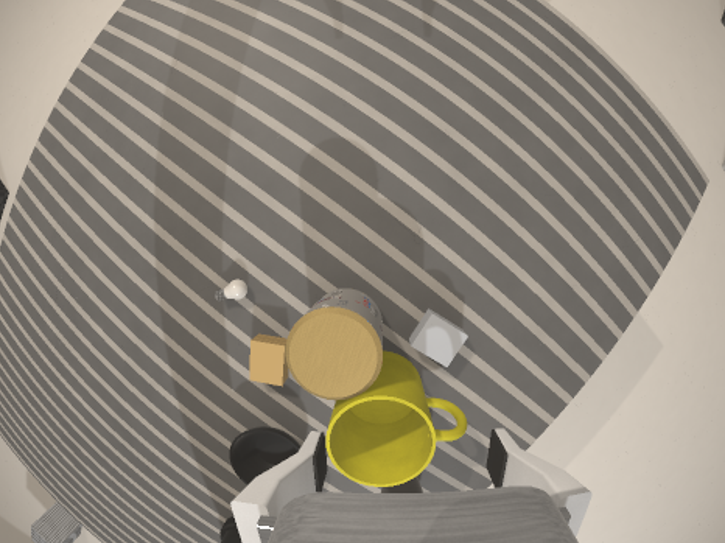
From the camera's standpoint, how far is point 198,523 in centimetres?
40.4

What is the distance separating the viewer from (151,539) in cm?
41.7

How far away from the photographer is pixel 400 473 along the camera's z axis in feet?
0.881

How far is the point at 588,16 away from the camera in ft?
2.765

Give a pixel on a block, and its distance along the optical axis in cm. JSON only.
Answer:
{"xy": [437, 338], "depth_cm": 33.2}

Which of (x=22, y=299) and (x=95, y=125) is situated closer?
(x=95, y=125)

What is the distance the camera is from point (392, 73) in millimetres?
338

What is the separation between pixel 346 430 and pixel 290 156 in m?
0.282

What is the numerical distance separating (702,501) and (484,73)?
90.62 inches

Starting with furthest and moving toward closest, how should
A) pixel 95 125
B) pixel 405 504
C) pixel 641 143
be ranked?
pixel 95 125 → pixel 641 143 → pixel 405 504

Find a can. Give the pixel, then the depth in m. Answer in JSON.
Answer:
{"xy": [336, 346], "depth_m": 0.253}

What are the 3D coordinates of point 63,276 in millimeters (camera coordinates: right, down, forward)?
(-426, -7, 380)

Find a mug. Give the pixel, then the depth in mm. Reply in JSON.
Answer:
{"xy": [388, 428], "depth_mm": 355}

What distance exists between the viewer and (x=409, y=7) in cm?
32.9

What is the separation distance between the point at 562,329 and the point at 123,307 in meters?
0.528

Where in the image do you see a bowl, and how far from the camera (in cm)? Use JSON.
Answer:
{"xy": [260, 451], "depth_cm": 37.9}

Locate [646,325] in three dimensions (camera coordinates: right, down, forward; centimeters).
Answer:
(96.6, 15.8, 92.4)

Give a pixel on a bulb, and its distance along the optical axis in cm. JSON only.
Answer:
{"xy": [232, 291], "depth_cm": 34.6}

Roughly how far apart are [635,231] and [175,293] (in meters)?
0.548

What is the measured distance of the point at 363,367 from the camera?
0.831 ft

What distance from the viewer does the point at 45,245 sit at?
1.241 feet
